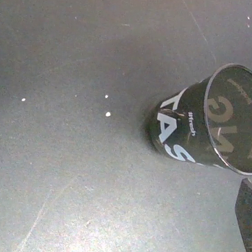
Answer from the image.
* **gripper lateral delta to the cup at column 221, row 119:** right by 4 in
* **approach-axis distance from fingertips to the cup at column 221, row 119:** 7 in
